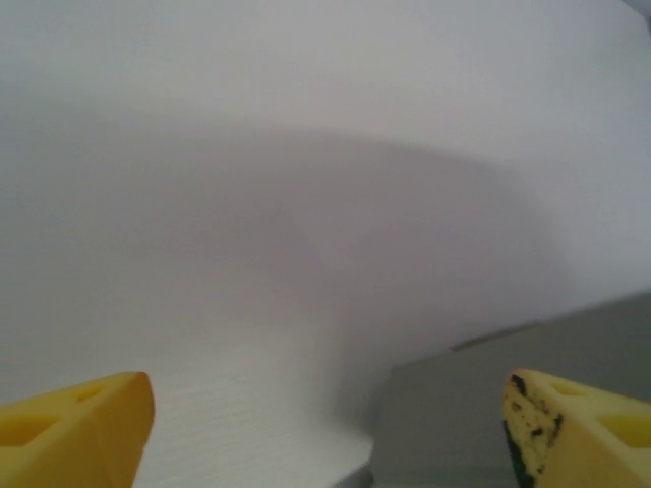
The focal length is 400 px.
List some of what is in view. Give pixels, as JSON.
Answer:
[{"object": "adjoining panel", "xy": [478, 408]}]

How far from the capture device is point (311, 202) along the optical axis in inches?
7.44

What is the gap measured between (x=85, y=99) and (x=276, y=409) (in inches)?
5.39

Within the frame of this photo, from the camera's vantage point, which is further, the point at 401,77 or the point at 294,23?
the point at 401,77

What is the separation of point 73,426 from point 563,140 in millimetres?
407

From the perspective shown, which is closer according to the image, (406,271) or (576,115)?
(406,271)

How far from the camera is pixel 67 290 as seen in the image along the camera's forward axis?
0.421 feet

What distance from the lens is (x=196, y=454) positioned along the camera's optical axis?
13.8cm

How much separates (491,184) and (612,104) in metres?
0.297

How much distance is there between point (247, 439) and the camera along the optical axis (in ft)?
0.486

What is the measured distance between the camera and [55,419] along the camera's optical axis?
0.220 feet

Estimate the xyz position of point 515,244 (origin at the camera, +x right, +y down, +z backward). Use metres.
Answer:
(0.134, 0.000, -0.274)

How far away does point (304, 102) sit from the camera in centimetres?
20.1

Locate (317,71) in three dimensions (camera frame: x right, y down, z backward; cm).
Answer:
(-0.2, -9.1, -21.1)

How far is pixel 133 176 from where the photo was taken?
14.8 centimetres

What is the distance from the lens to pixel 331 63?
0.217m

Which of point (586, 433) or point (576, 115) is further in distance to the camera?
point (576, 115)

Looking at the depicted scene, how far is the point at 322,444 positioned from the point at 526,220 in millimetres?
220
